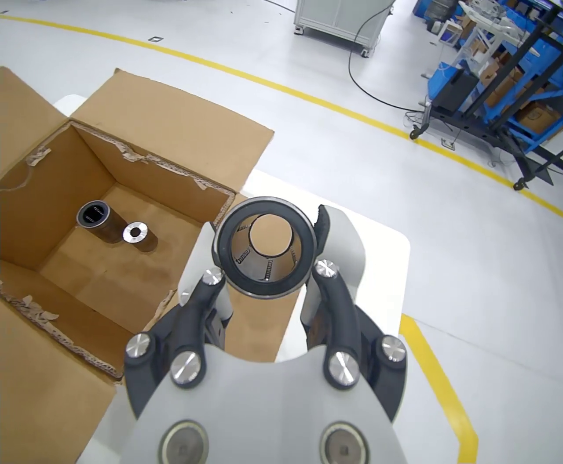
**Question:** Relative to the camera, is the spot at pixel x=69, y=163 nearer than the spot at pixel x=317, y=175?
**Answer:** yes

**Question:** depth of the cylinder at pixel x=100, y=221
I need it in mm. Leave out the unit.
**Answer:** 326

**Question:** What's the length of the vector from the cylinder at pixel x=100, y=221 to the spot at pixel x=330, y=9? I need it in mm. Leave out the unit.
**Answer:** 3080

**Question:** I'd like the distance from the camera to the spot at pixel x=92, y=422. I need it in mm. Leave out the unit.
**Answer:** 162

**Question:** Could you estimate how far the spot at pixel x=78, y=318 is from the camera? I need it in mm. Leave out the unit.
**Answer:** 252

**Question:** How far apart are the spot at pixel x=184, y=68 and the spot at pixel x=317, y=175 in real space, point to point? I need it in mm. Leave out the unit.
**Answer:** 1622

